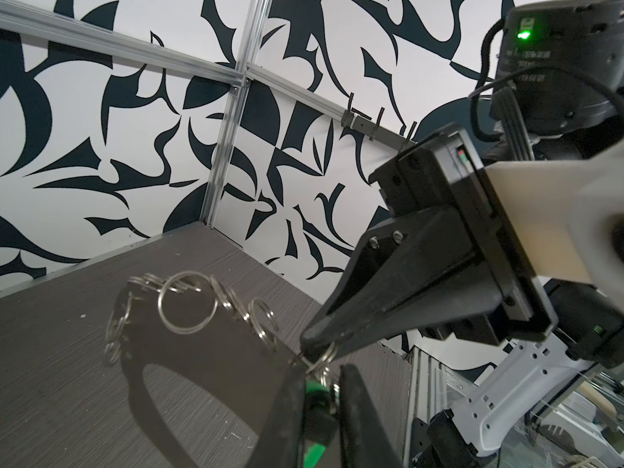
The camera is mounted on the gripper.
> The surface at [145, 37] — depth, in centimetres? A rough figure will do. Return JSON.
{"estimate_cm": 52}
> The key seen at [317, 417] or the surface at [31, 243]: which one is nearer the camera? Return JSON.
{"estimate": "key seen at [317, 417]"}
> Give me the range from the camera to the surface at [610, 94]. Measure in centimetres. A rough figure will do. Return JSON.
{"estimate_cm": 12}
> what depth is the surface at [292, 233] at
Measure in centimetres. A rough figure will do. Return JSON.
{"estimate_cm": 85}
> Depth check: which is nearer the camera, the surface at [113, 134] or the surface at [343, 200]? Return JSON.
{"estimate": "surface at [113, 134]"}
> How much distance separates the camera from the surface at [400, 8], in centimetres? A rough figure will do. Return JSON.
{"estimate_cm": 59}
